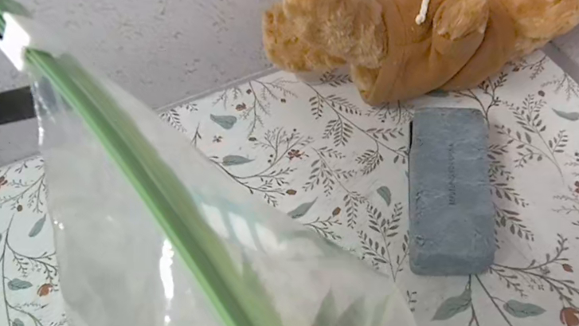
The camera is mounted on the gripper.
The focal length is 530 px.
Estimate the grey block's real width, not how big it looks in the image.
About 6.8 centimeters
Estimate the camera's range to the plush toy.
About 49.8 centimeters
